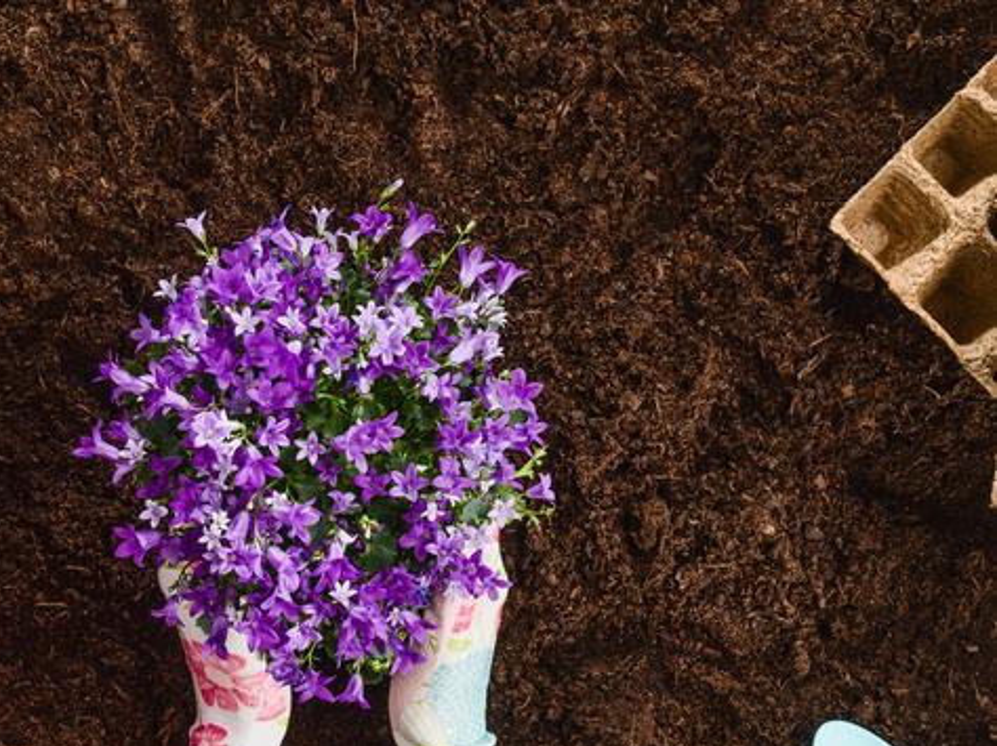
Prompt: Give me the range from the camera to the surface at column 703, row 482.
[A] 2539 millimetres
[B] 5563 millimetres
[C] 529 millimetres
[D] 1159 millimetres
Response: D

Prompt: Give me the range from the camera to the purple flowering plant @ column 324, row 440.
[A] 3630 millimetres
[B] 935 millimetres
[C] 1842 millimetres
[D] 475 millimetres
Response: B

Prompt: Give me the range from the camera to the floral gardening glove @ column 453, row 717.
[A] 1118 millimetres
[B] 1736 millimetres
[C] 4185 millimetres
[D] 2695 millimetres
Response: A

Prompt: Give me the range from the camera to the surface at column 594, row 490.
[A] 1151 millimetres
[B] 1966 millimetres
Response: A

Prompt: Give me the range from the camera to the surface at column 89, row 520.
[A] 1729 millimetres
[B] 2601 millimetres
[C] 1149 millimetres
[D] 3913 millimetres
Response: C

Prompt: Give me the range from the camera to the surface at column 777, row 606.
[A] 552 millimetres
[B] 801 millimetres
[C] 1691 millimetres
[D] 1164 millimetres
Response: D

